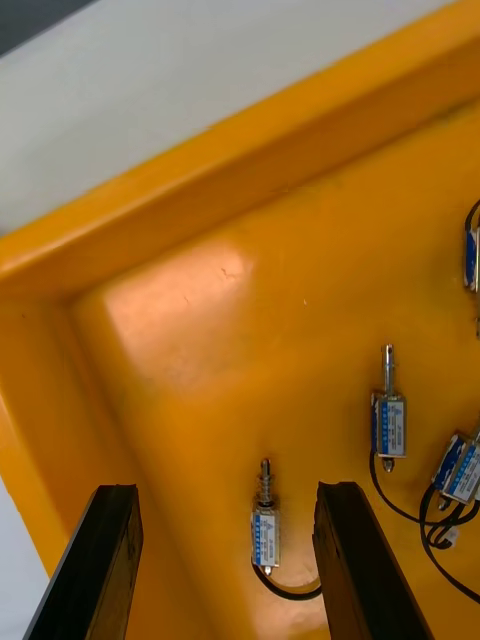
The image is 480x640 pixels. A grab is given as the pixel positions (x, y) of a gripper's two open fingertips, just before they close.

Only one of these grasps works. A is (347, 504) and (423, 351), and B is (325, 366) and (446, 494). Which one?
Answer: A

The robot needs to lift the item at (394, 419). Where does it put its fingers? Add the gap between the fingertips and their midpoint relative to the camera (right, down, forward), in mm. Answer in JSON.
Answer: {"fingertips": [[347, 425], [423, 429]], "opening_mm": 37, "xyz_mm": [78, 59, 198]}

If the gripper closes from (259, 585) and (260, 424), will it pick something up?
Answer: Yes

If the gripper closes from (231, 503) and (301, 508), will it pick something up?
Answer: Yes

